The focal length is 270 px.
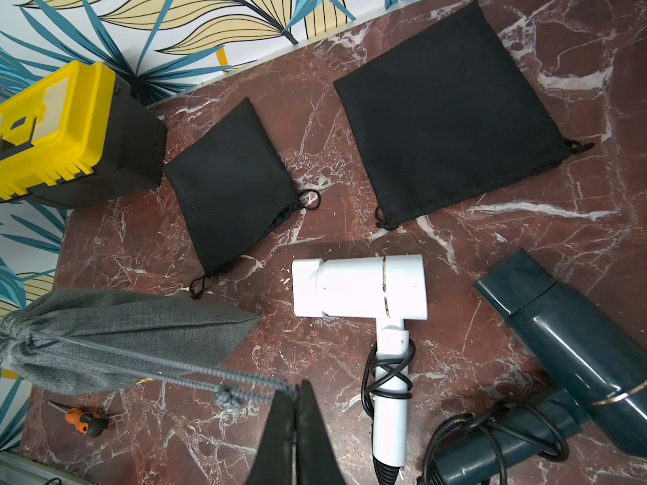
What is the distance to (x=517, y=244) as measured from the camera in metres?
0.334

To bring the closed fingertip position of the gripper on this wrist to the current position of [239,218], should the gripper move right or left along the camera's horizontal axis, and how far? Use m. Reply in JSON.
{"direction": "left", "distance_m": 0.132}

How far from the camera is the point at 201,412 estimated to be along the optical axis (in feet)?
1.323

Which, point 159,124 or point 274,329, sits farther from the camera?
point 159,124

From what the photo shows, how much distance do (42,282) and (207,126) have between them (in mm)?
574

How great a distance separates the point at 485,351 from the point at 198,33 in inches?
25.57

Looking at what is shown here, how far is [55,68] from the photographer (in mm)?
512

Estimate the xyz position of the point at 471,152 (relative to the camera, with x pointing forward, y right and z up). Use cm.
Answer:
(35.6, 17.9, 10.3)

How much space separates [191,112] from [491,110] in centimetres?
53.0

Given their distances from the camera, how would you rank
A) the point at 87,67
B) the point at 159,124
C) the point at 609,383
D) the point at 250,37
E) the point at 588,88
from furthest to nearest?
the point at 159,124 → the point at 250,37 → the point at 87,67 → the point at 588,88 → the point at 609,383

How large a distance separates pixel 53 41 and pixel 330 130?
563 millimetres

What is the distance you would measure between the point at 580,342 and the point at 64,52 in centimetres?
88.0

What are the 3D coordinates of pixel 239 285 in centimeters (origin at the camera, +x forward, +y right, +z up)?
(42.9, -13.8, -6.5)

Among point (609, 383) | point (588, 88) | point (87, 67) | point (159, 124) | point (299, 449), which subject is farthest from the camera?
point (159, 124)

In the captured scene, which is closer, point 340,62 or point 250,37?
point 340,62

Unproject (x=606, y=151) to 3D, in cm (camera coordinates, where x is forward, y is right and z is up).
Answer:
(32.9, 30.0, 9.1)

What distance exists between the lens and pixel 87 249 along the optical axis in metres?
0.563

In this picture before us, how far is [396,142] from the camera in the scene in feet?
1.282

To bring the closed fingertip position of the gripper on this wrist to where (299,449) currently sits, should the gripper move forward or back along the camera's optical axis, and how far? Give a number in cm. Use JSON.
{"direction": "back", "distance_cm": 2.8}

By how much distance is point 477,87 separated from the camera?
0.370 m

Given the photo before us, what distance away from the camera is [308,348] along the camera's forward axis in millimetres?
377

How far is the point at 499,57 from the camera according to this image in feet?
1.205

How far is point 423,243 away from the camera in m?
0.362

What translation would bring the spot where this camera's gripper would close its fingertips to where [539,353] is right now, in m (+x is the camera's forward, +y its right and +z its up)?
(0.178, 0.204, -0.045)

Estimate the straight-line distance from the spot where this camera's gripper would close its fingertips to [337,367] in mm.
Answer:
286

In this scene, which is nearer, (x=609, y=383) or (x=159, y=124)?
(x=609, y=383)

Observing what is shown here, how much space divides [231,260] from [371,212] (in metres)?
0.228
